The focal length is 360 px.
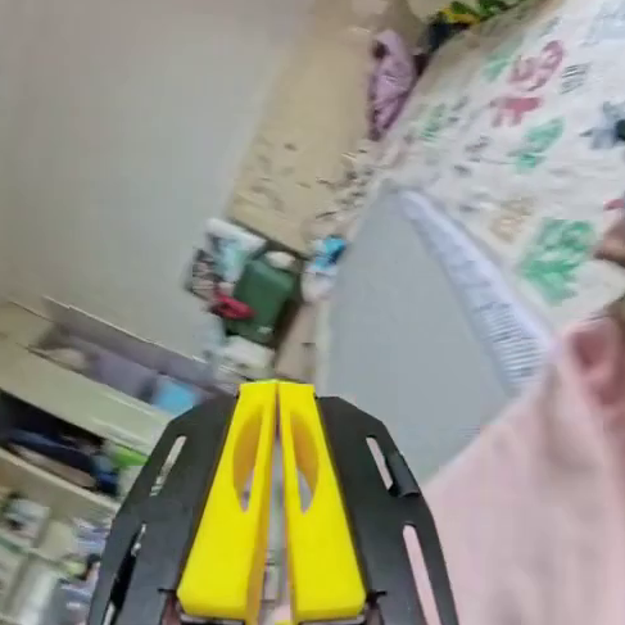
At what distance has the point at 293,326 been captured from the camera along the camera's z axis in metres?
2.071

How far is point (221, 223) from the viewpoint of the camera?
2290mm

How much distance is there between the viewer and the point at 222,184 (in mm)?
2273

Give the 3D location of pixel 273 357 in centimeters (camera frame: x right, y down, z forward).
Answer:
(-23.4, 26.8, 220.8)

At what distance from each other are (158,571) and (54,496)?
9.143 feet

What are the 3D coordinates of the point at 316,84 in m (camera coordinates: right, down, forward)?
(0.045, -1.281, 1.882)

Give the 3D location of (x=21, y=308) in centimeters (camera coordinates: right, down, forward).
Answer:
(-266.0, -18.0, 273.0)

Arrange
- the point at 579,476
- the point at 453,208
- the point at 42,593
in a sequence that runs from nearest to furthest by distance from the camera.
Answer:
the point at 579,476
the point at 453,208
the point at 42,593

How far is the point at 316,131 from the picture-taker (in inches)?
78.48

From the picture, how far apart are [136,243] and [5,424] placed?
1684 mm

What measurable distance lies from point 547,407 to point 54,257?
3261mm

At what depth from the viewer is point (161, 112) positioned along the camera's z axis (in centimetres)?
206.9

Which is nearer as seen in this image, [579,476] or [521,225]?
[579,476]

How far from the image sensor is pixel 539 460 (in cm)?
24.5

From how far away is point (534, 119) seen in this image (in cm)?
50.0

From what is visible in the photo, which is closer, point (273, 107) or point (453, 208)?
point (453, 208)

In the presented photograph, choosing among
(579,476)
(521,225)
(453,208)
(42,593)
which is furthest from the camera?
(42,593)

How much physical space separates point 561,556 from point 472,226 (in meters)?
0.512

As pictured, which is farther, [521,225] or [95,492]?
[95,492]

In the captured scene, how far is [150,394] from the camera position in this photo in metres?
2.842

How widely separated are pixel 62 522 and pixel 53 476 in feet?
1.762

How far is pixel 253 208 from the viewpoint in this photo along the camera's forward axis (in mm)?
2249

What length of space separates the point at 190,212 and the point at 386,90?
1428 millimetres
